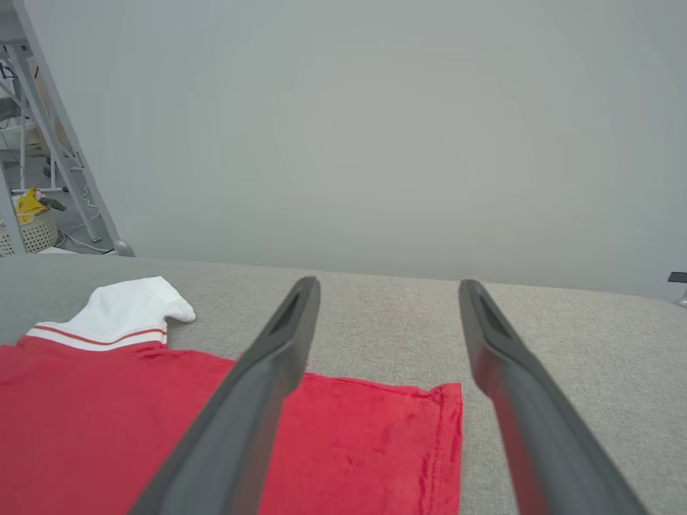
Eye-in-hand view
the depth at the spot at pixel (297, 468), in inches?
The camera is 9.5in from the spot at pixel (297, 468).
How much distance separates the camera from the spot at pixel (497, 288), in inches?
It's roughly 16.7in from the lens.
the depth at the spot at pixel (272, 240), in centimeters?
Approximately 74.5cm.
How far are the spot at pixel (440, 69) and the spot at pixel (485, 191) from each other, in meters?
Straight line: 0.196m.
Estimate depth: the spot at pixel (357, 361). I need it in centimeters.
Around 32.0cm.
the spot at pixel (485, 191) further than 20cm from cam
Yes.
